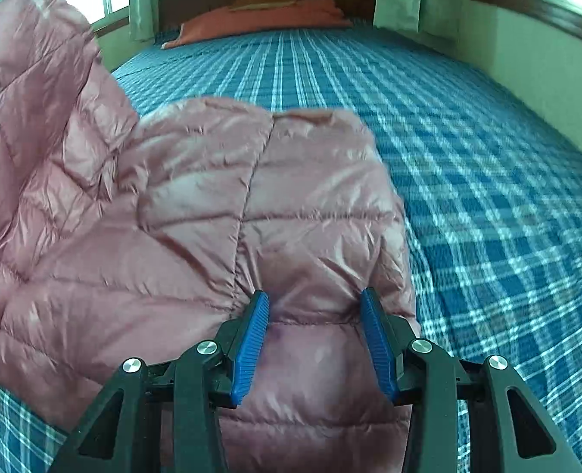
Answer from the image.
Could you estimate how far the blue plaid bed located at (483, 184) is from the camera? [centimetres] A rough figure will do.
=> Somewhere near 22 centimetres.
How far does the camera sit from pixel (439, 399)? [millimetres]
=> 49 millimetres or so.
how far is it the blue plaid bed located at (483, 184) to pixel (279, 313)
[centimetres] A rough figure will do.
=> Roughly 24 centimetres.
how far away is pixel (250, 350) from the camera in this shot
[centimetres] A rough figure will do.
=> The camera is 8 centimetres from pixel (250, 350).
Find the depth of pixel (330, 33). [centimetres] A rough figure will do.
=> It's 84 centimetres away.
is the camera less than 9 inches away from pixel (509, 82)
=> No.
